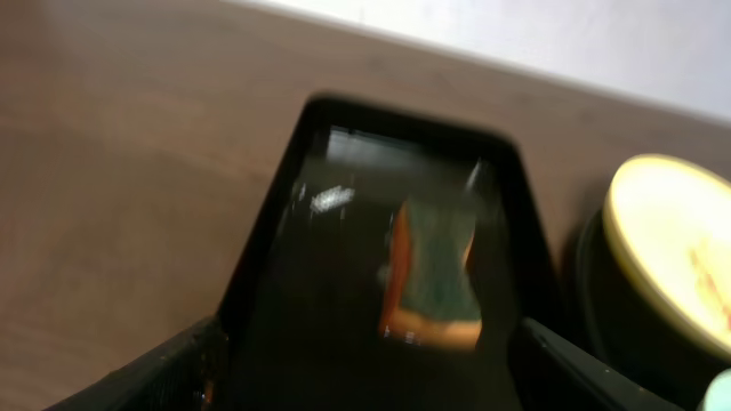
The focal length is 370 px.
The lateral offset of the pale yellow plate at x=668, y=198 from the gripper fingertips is 27.3 cm right.
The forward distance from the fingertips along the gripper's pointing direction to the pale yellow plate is 23.3 cm.
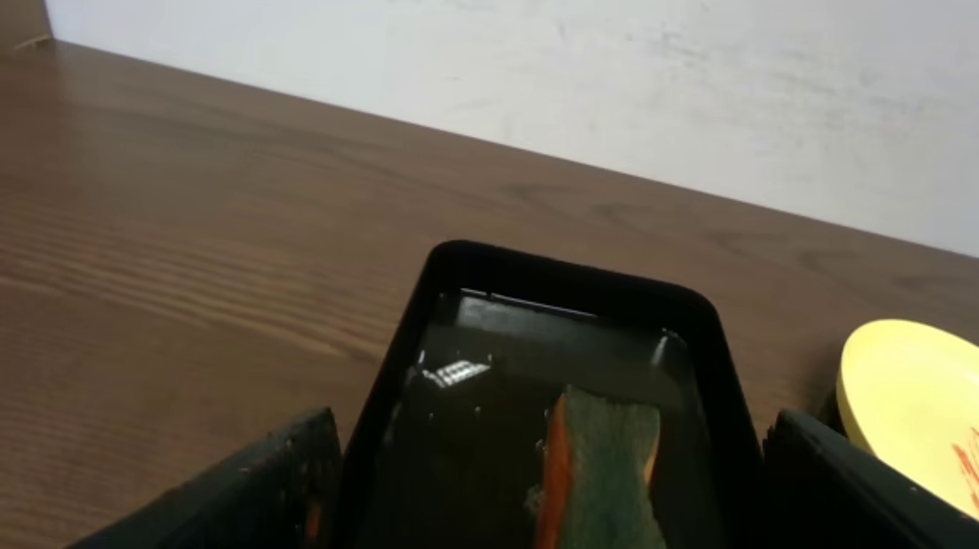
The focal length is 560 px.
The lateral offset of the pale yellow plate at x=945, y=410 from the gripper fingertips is 24.9 cm right.
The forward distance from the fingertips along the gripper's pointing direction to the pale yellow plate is 19.8 cm.
